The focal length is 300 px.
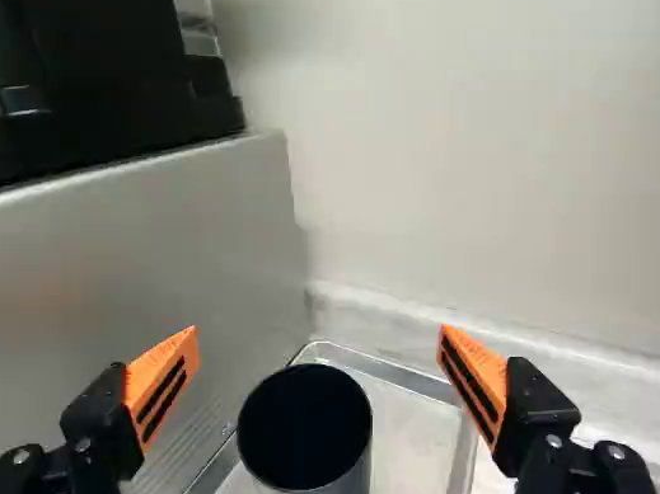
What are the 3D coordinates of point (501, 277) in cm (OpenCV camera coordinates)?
(19.3, 3.5, 35.2)

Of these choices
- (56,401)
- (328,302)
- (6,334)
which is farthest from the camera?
(328,302)

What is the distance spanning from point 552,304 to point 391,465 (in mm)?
246

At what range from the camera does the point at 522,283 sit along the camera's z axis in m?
0.344

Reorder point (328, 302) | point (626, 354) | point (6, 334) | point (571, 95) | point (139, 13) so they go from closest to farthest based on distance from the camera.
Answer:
point (6, 334) < point (139, 13) < point (571, 95) < point (626, 354) < point (328, 302)

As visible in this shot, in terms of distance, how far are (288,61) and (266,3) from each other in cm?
6.3

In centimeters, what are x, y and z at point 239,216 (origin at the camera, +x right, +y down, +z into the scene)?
(-8.5, -2.8, 28.2)

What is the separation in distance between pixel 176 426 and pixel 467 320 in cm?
33.5

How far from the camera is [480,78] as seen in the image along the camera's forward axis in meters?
0.291

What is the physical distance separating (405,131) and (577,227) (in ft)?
0.631

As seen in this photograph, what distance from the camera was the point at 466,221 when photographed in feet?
1.136

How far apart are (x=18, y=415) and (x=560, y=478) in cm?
25.0

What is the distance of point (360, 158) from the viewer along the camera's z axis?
37.3 cm

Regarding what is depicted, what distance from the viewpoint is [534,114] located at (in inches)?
11.16

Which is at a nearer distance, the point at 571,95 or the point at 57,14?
the point at 57,14

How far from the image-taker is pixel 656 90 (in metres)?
0.242

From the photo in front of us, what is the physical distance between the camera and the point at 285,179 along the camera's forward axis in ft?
1.105

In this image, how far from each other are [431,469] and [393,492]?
47 mm

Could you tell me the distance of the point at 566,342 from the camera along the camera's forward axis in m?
0.338

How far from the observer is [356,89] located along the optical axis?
13.56 inches

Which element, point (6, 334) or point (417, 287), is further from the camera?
point (417, 287)

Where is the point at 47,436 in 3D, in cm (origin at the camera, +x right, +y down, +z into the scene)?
(-16.7, 11.2, 16.3)
